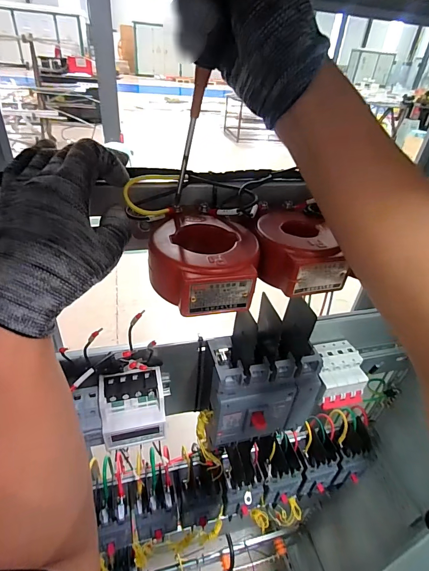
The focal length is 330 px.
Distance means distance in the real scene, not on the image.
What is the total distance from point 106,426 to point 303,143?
0.367 meters

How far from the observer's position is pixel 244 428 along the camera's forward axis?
442 millimetres

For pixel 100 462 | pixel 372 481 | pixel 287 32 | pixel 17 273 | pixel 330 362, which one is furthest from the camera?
pixel 372 481

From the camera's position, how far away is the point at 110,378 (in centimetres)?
41.6

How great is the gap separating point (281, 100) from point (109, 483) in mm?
624

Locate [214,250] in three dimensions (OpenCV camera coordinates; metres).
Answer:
(0.000, -0.027, 0.257)

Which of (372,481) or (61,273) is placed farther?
(372,481)

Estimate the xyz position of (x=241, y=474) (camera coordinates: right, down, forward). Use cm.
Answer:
(5.1, 35.6, 62.0)

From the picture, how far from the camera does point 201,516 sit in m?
0.620

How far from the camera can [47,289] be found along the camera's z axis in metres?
0.214

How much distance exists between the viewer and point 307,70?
0.645ft

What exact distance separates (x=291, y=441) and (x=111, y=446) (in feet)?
1.292

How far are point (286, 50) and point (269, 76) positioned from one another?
0.017 meters

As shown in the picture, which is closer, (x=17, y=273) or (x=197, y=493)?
(x=17, y=273)

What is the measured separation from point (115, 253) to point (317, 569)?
4.462 ft

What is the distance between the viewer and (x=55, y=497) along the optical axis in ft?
0.827

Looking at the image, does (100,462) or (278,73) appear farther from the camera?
(100,462)

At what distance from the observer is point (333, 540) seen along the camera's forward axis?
3.281ft

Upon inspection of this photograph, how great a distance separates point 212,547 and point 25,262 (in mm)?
1380

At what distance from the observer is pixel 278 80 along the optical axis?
20.6 cm

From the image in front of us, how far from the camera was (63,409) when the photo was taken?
254mm

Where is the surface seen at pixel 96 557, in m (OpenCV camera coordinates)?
(-0.101, 0.233, 0.282)

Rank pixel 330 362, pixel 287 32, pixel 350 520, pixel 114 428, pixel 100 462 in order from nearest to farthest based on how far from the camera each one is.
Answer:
pixel 287 32 < pixel 114 428 < pixel 330 362 < pixel 100 462 < pixel 350 520
